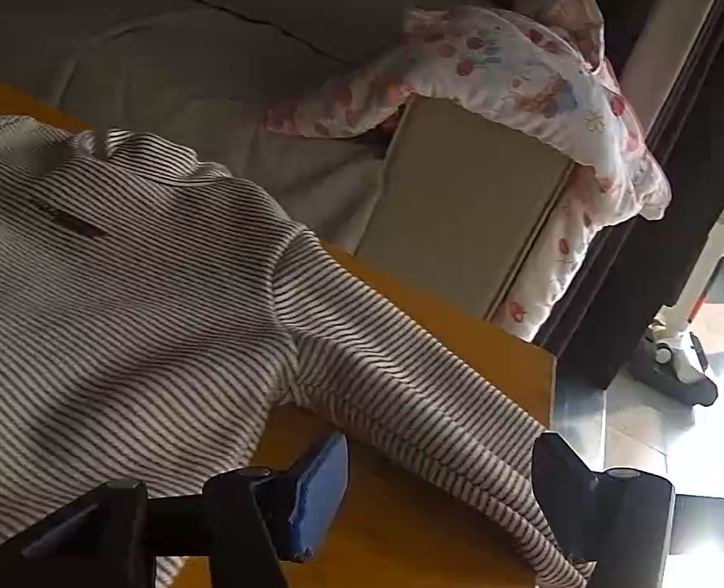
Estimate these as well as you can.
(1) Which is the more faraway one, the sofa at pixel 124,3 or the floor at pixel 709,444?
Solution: the floor
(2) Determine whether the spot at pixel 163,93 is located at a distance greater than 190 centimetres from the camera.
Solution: nope
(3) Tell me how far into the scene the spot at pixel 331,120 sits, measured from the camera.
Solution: 84.9 centimetres
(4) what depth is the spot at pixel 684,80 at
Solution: 96.4 centimetres
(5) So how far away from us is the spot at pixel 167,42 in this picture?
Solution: 108.1 centimetres
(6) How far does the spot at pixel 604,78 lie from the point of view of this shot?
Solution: 79.7 centimetres
